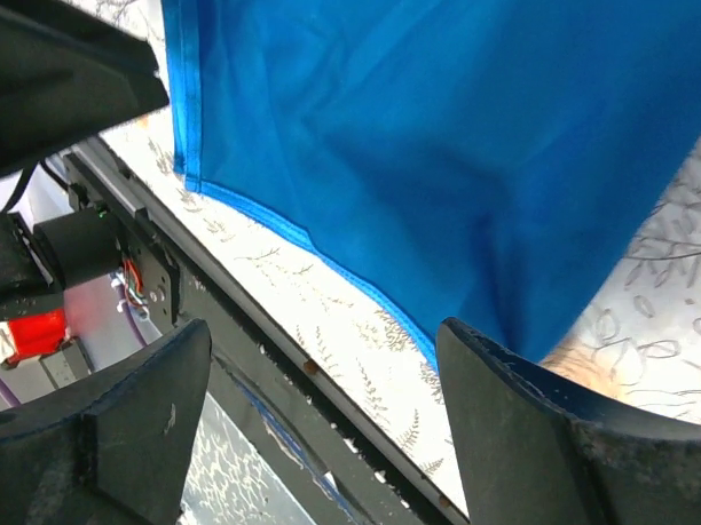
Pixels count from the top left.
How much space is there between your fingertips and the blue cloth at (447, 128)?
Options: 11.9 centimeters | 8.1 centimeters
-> 8.1 centimeters
